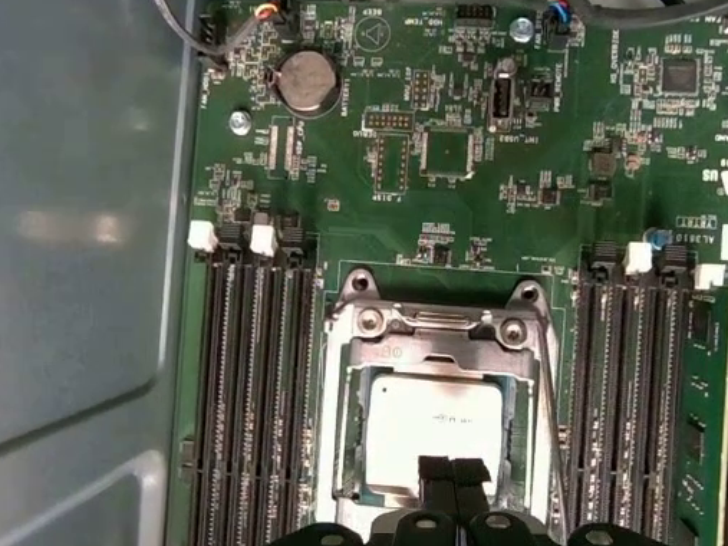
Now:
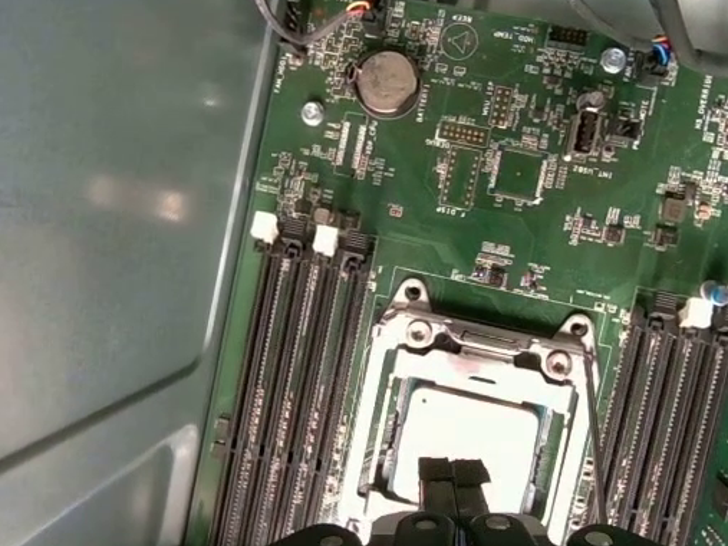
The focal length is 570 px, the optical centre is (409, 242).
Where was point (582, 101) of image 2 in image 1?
[496, 71]
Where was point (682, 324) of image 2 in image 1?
[627, 271]
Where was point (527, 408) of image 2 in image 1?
[489, 382]
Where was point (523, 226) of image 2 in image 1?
[459, 202]
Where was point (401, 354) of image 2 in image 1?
[356, 345]
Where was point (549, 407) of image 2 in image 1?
[510, 377]
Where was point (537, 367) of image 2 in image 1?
[493, 338]
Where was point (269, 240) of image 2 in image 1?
[209, 249]
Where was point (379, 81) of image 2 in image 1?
[299, 80]
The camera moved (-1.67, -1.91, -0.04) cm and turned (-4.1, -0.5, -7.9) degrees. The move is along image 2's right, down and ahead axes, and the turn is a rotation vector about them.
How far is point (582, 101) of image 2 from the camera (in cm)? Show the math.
Same point in image 1: (496, 71)
Lens distortion: small
Without the rotation = (496, 71) rotated by (4.1, 0.5, 7.9) degrees = (529, 40)
Shift in y = 40 - 101 = -61 px
Pixels from centre = 40 - 242 = -202 px
Depth = (focal length * move down - pixels from centre * move ahead) / shift = (570 * (-1.91) - (-202) * (-0.04)) / (-61) = (-1088.7 - 8.08) / (-61) = -1096.78 / (-61) = 18.0 cm
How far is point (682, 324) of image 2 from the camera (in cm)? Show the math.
Same point in image 1: (627, 271)
Lens distortion: small
Without the rotation = (627, 271) rotated by (4.1, 0.5, 7.9) degrees = (629, 260)
Shift in y = 260 - 324 = -64 px
Pixels from centre = 260 - 242 = 18 px
Depth = (focal length * move down - pixels from centre * move ahead) / shift = (570 * (-1.91) - 18 * (-0.04)) / (-64) = (-1088.7 - (-0.72)) / (-64) = -1087.98 / (-64) = 17.0 cm
